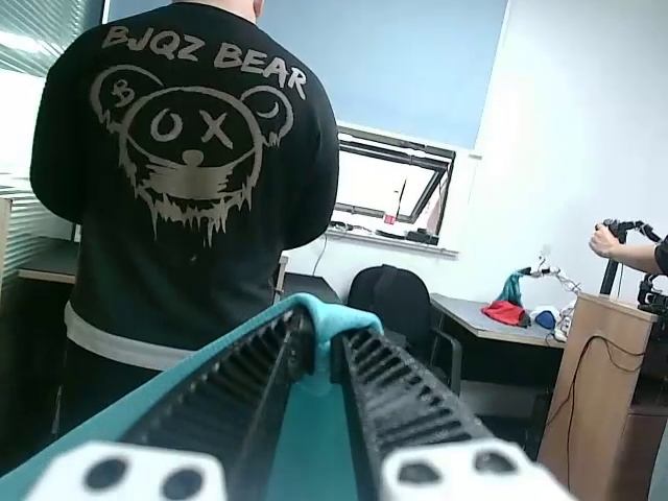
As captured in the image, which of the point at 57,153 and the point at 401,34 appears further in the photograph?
the point at 401,34

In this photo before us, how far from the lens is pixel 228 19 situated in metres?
0.68

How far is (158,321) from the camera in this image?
703 mm

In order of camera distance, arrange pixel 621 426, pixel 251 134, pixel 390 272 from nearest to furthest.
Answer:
1. pixel 251 134
2. pixel 621 426
3. pixel 390 272

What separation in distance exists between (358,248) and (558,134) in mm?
1205

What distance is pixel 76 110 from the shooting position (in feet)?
2.11

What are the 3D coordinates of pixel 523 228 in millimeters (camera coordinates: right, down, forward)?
(949, -121, 2497)

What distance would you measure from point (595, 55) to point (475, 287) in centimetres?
133.9

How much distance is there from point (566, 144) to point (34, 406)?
103.91 inches

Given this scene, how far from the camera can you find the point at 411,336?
6.923ft

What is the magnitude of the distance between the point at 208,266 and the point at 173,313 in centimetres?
8.8

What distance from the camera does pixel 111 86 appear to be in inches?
24.77

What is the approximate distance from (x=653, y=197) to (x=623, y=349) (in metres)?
1.49

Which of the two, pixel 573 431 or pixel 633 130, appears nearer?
pixel 573 431

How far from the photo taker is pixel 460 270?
2471mm

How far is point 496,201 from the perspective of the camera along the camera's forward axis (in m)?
2.46

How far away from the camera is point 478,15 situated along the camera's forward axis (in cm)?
229.3

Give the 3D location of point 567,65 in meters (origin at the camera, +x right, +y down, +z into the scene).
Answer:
(1.138, -0.948, 2.412)

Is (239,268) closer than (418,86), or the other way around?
(239,268)

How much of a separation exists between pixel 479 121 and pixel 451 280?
818mm

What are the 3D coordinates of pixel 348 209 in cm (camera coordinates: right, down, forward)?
(1.9, -21.0, 236.4)

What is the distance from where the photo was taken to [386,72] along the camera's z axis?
2265 millimetres

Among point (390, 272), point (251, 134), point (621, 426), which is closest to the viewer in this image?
point (251, 134)
